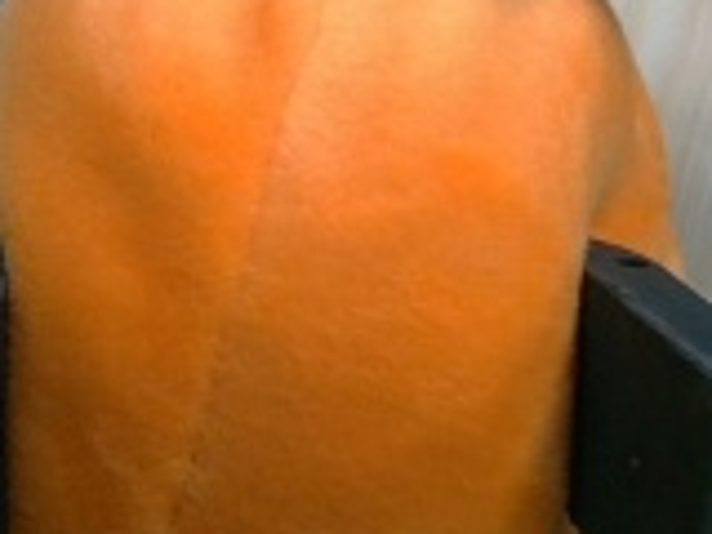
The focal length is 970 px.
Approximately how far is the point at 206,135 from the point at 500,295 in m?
0.03

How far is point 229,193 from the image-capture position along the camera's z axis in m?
0.08

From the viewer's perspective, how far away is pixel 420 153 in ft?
0.27

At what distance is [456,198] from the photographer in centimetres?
8.2

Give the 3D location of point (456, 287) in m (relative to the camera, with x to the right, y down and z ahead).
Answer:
(0.008, 0.002, 0.081)

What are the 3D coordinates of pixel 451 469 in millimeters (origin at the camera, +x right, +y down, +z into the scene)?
(7, 16, 82)

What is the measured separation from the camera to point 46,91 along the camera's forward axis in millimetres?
81

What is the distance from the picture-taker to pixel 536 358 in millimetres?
85

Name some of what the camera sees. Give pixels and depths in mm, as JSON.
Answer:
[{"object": "plush", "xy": [300, 215], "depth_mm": 79}]

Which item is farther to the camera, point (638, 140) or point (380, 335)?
point (638, 140)

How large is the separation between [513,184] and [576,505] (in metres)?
0.03

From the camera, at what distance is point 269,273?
0.08 m

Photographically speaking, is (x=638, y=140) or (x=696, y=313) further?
(x=638, y=140)

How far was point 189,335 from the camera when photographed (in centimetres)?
7.8

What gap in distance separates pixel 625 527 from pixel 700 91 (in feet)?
0.97

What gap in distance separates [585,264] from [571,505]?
2.2 cm

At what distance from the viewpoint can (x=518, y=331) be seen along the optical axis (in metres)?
0.08
